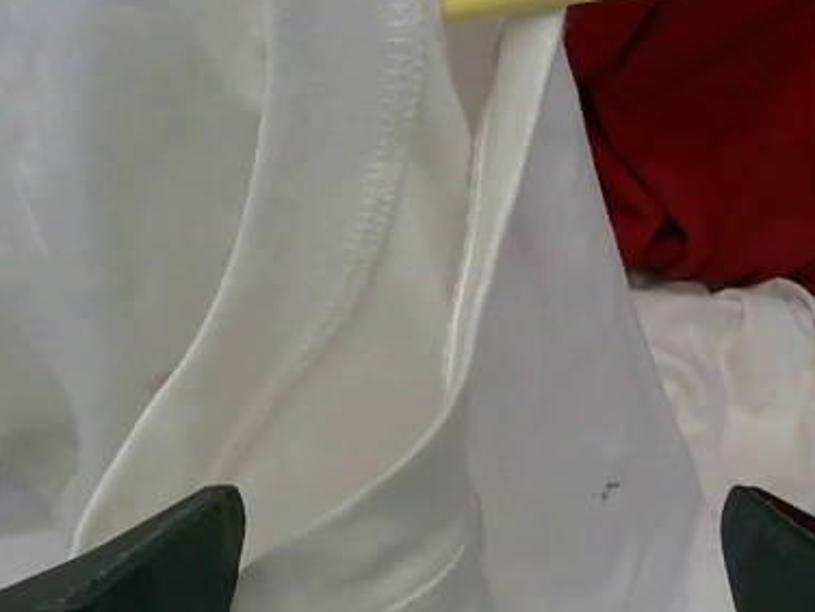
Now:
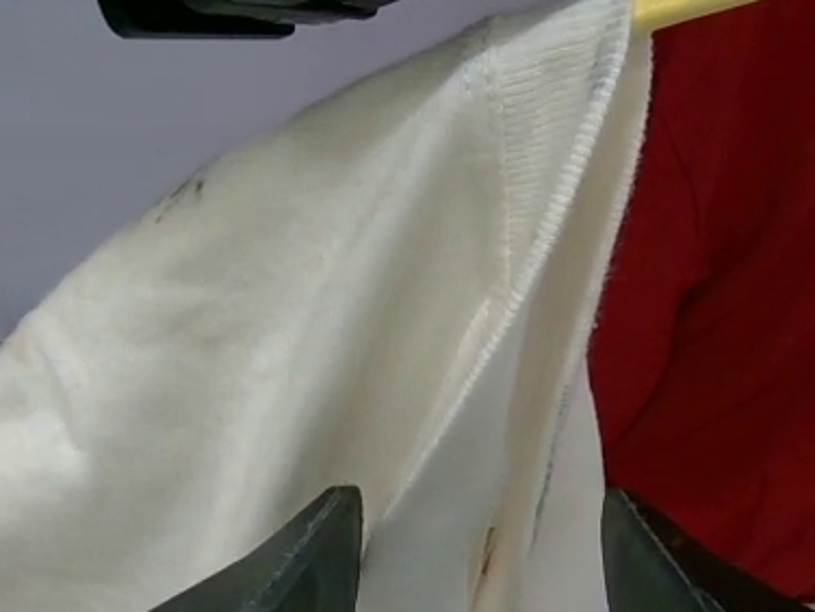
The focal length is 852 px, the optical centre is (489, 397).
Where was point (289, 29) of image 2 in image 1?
moved
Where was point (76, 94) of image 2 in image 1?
out of view
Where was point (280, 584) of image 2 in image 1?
on the gripper
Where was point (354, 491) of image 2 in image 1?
on the gripper
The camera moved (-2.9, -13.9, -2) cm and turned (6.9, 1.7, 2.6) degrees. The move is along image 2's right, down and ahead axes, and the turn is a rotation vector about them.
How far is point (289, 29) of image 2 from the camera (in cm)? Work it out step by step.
In image 1: it moved, so can't triangulate
Depth ≈ 12.5 cm
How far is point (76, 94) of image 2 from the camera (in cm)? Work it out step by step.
In image 1: out of view, so can't triangulate
Depth ≈ 49.9 cm
